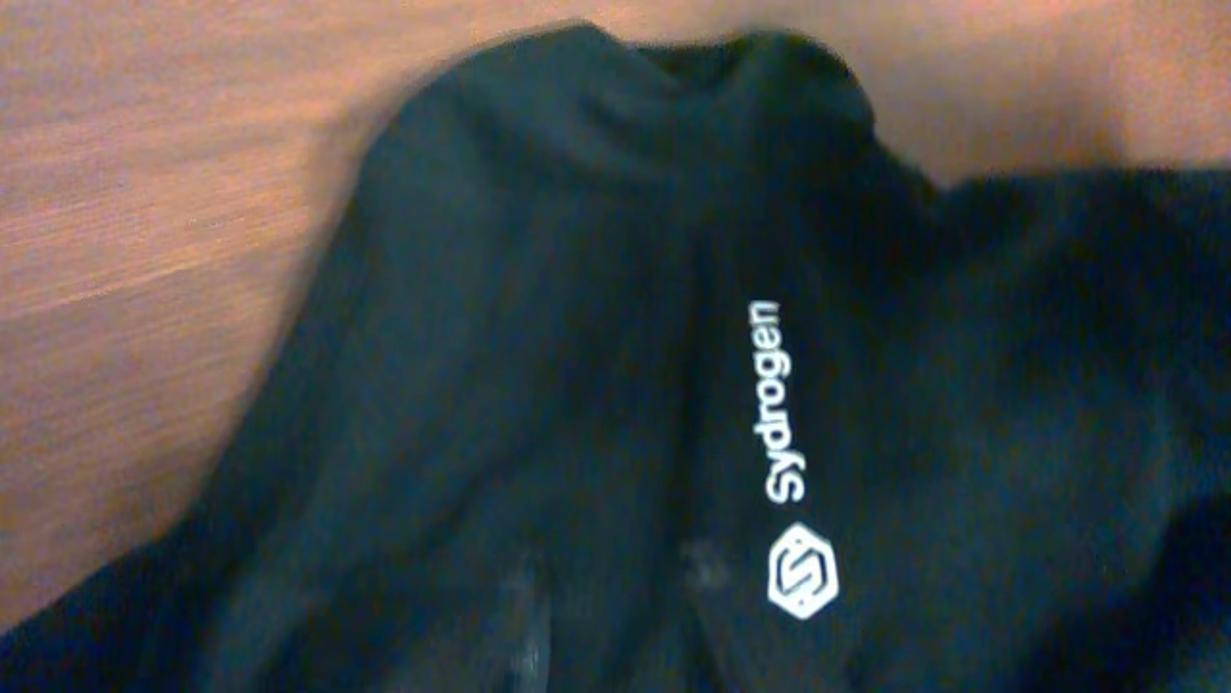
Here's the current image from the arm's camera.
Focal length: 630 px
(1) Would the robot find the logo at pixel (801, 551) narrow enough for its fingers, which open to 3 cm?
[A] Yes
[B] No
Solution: A
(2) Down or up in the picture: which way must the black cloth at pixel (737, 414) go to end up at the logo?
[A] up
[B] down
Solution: B
